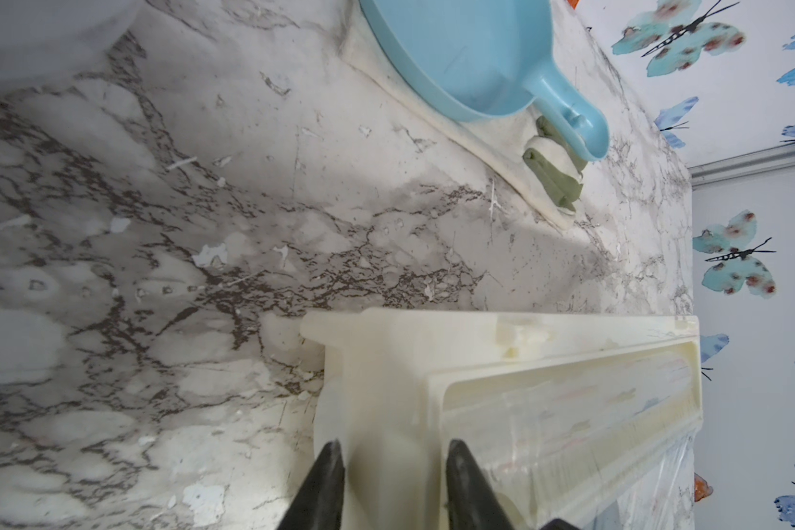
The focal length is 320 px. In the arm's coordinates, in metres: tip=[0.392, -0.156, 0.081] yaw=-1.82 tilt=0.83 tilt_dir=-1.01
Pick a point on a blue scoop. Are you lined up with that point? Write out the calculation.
Blue scoop: at (464, 32)
Where the gripper would land, going straight down: (387, 454)
Gap right in the image: about 0.100 m
Gap up in the image: about 0.209 m
Image right, in the arm's axes = (cos(yaw), sin(yaw)) = (cos(-1.82), sin(-1.82)) = (-0.247, -0.969)
Image up, in the arm's axes = (-sin(yaw), cos(yaw)) = (0.969, -0.247)
Move = gap right * image right + gap up * image up = 0.100 * (-0.247, -0.969) + 0.209 * (0.969, -0.247) = (0.178, -0.149) m
Target = tip + move = (0.392, -0.156) + (0.178, -0.149) = (0.570, -0.305) m
Length of the move = sqrt(0.178^2 + (-0.149)^2) = 0.232 m
Lined up (within 0.02 m)? 0.232 >= 0.02, so no
